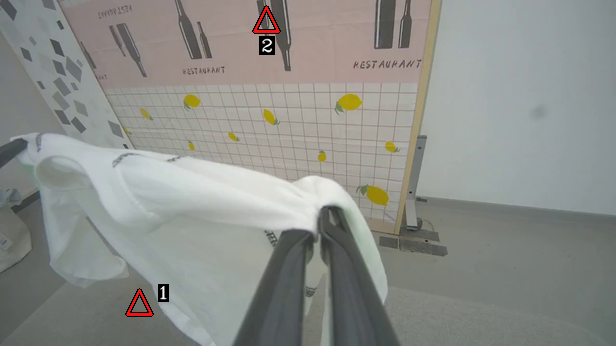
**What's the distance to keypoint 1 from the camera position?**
18.2 in

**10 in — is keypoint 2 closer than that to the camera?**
no

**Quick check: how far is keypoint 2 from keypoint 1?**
29.0 in

